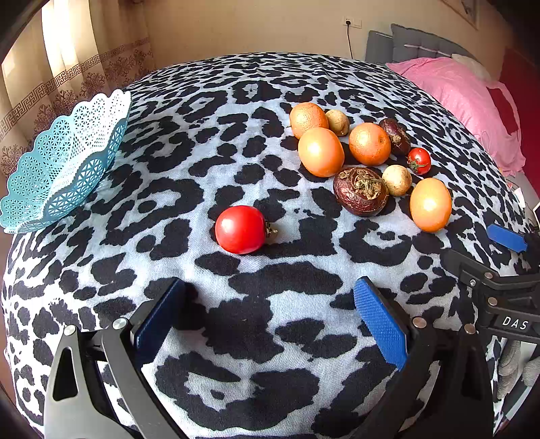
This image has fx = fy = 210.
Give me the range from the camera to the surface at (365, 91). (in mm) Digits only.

262

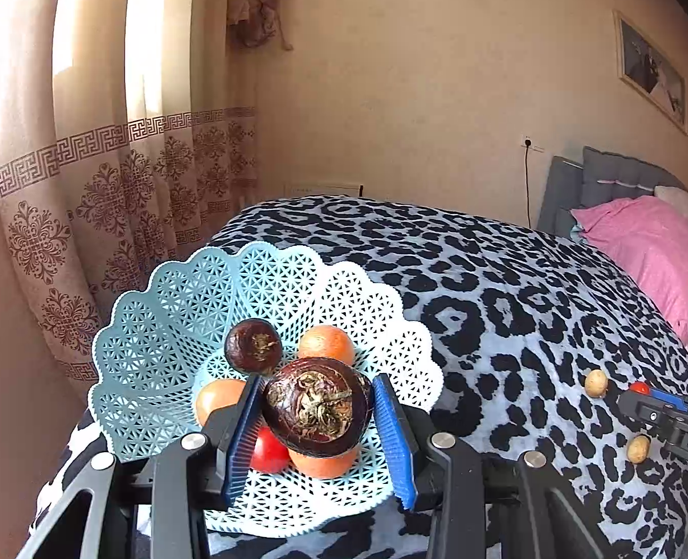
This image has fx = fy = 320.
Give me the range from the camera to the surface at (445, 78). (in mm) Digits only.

1341

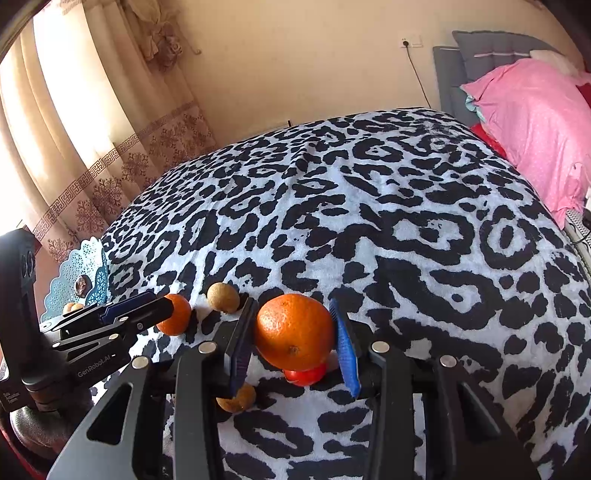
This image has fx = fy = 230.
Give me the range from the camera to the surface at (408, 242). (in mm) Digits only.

181

